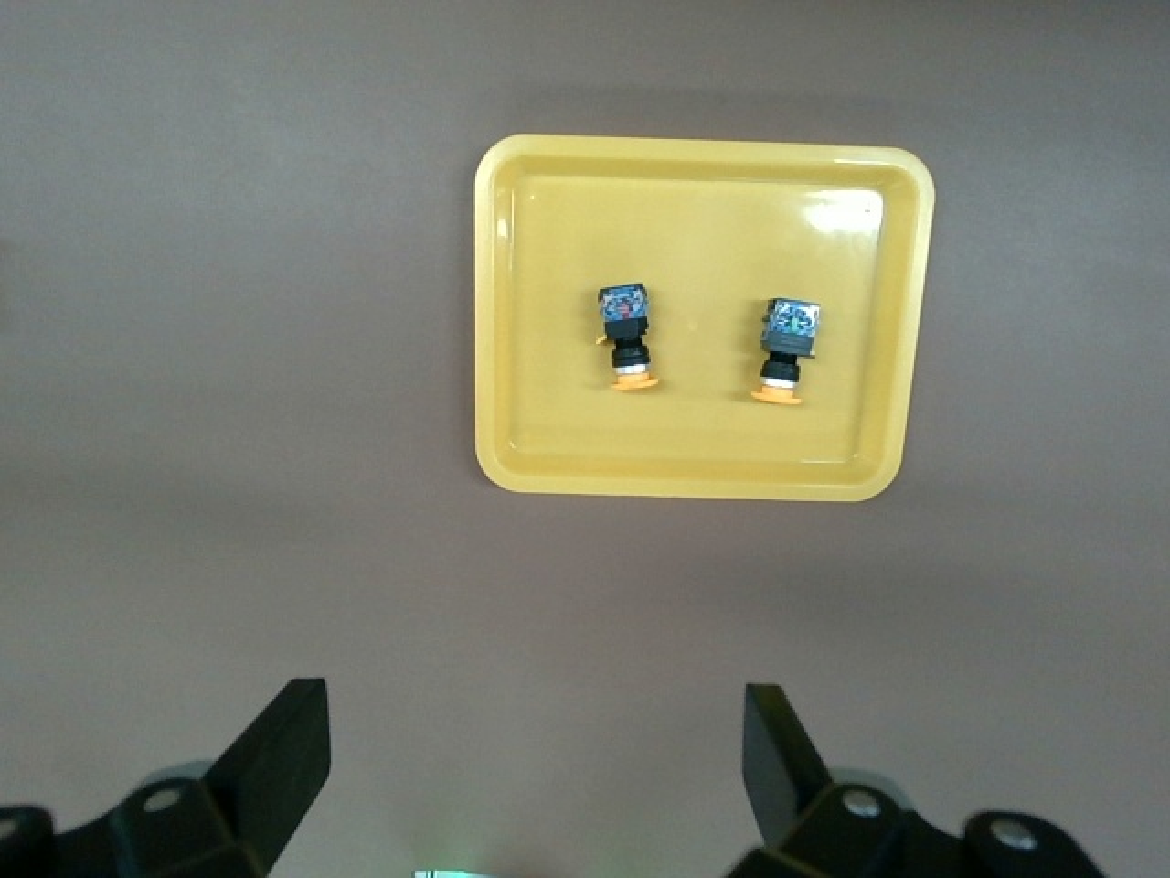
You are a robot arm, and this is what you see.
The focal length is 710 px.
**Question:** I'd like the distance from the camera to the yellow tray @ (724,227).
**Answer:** 21.3 in

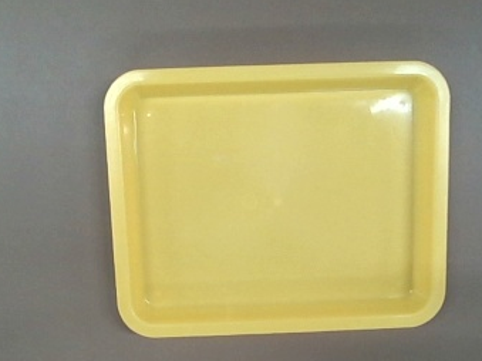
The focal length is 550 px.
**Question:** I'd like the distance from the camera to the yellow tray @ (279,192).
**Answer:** 22.3 in

